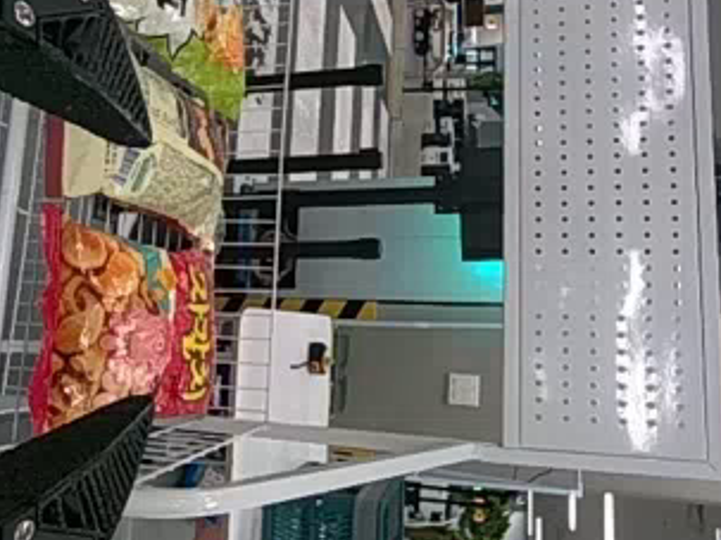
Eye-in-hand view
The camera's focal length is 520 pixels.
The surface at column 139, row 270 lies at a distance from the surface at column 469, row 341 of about 1.83 metres.
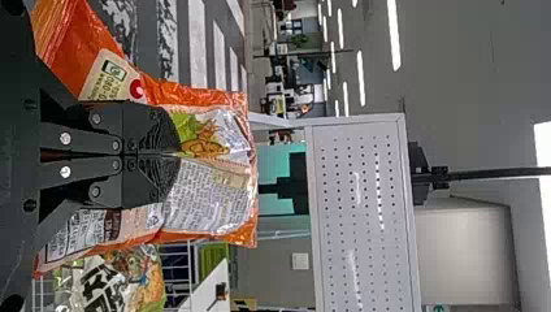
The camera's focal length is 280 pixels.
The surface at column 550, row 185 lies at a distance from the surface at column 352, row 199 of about 1.83 metres.
